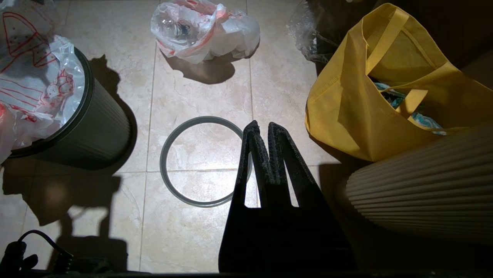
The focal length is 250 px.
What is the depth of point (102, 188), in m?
0.746
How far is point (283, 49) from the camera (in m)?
1.012
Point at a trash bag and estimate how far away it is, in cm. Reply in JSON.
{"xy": [201, 31], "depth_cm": 62.4}
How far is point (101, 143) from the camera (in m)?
0.617
